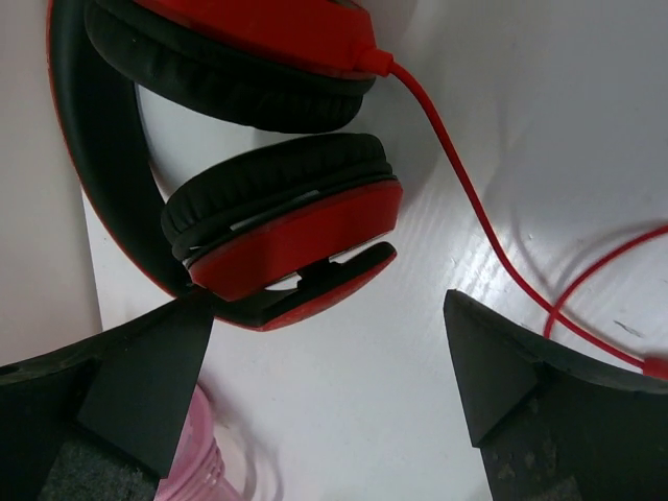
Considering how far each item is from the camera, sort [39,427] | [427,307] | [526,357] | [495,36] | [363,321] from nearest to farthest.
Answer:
[39,427]
[526,357]
[495,36]
[427,307]
[363,321]

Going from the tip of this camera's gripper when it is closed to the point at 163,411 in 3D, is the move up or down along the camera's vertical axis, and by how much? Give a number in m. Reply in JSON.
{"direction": "down", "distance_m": 0.025}

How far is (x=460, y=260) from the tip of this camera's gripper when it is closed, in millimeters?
71

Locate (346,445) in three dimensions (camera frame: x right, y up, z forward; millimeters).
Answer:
(2, -140, 288)

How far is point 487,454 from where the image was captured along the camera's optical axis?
106 millimetres

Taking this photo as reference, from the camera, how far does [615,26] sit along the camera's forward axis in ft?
0.42

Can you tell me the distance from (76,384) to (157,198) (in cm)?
17.5

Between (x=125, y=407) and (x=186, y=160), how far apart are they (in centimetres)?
17.2

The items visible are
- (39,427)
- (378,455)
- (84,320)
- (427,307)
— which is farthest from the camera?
(84,320)

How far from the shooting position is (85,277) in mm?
335

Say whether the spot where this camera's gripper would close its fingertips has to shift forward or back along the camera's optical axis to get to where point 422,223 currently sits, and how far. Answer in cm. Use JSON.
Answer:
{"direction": "forward", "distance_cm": 3.7}

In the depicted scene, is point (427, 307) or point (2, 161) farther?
point (2, 161)

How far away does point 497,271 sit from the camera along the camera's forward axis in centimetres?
18.0

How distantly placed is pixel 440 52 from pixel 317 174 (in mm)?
71

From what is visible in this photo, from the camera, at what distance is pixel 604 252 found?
157 millimetres

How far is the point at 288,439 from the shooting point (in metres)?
0.32

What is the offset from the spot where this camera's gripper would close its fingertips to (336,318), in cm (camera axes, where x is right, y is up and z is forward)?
(0.2, -2.2, 8.8)

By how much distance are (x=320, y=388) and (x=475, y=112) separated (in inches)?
7.77

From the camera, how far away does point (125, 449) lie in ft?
0.30

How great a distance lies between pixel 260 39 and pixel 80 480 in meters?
0.10

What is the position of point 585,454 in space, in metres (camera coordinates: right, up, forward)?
(0.038, -0.033, 0.064)

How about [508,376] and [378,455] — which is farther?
[378,455]

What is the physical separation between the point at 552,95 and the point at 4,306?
35.1 cm

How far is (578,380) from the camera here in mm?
69

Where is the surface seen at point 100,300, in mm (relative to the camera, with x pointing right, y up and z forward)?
(-209, -45, 351)

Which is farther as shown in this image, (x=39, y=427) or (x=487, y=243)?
(x=487, y=243)

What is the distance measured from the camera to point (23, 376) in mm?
70
